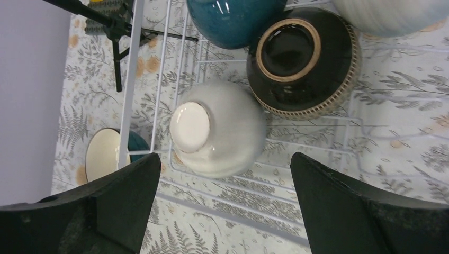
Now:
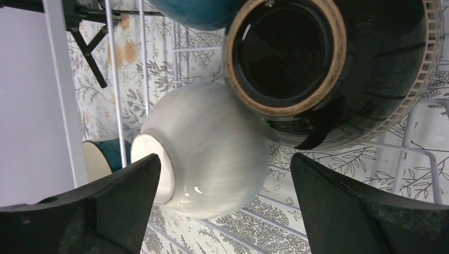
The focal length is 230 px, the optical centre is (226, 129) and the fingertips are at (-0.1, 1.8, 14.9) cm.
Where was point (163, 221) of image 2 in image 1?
[157, 211]
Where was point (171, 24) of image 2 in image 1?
[195, 46]
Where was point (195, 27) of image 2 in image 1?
[221, 45]
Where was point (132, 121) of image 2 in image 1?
[142, 120]
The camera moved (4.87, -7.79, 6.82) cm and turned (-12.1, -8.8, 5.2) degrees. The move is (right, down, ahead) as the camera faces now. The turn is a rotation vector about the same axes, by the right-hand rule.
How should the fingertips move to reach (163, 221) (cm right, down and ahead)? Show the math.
Match in image 1: (157, 211)
Lens distortion: small
Without the rotation = (157, 211) rotated by (12.1, 8.8, -5.2) degrees = (202, 162)
Shift in y = 162 - 221 = -59 px
Pixels from centre = 162 - 129 = 33 px
Depth = (focal length × move down - pixels from centre × move ahead) / shift = (230 × (-7.79) - 33 × 6.82) / (-59) = (-1791.7 - 225.06) / (-59) = -2016.76 / (-59) = 34.2 cm
Right of the camera ≈ -9.5 cm
Down from the camera ≈ 13.9 cm
From the fingertips = (right, down, depth) - fingertips = (-9.5, 13.9, 34.2) - (-0.1, 1.8, 14.9) = (-9.4, 12.1, 19.3) cm
Between the fingers? no
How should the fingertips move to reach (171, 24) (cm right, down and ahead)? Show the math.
Match in image 1: (195, 46)
Lens distortion: small
Without the rotation = (195, 46) rotated by (12.1, 8.8, -5.2) degrees = (219, -11)
Shift in x = 219 - 171 = 48 px
Pixels from centre = 219 - 226 = -7 px
Depth = (focal length × move right - pixels from centre × move ahead) / shift = (230 × 4.87 - (-7) × 6.82) / 48 = (1120.1 - (-47.74)) / 48 = 1167.84 / 48 = 24.3 cm
Right of the camera ≈ -5.9 cm
Down from the camera ≈ -11.3 cm
From the fingertips = (right, down, depth) - fingertips = (-5.9, -11.3, 24.3) - (-0.1, 1.8, 14.9) = (-5.8, -13.1, 9.4) cm
Between the fingers? no
